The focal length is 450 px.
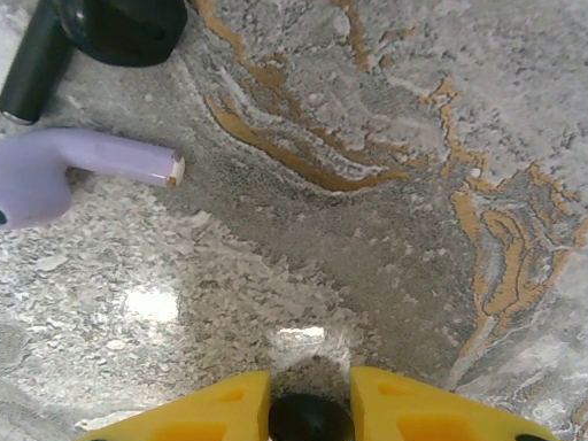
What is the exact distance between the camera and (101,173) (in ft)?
0.252

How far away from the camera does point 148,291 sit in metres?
0.085

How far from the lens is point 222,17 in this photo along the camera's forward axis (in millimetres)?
67

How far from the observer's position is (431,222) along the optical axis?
0.079 meters

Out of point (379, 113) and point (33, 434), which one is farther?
point (33, 434)

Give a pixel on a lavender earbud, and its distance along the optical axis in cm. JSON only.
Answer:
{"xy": [40, 173], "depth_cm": 6.7}

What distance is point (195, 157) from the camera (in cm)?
7.5

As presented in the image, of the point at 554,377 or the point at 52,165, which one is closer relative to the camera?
the point at 52,165

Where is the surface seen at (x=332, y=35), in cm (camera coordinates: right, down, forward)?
(0.6, -2.8, 6.8)

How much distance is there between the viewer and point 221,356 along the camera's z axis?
0.297ft

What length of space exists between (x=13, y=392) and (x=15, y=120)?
6.0cm

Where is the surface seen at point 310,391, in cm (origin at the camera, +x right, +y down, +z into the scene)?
(0.4, 3.6, 9.4)

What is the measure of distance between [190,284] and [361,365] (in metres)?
0.038

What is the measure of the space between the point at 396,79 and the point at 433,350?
0.175ft

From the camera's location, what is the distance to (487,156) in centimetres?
7.4

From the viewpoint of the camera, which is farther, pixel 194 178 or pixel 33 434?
pixel 33 434

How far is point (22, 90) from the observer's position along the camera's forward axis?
6.6cm

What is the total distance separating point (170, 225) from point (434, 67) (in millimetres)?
51
